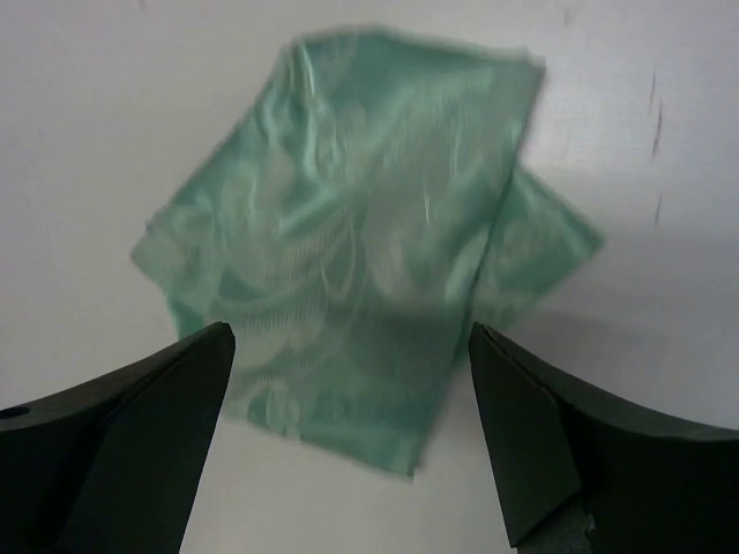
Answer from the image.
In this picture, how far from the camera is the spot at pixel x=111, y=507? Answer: About 80 mm.
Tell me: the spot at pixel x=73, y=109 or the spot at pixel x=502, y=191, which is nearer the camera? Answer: The spot at pixel x=502, y=191.
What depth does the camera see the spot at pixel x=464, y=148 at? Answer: About 230 mm.
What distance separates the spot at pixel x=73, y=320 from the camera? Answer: About 373 mm.
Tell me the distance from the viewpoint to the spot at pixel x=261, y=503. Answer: About 336 mm.
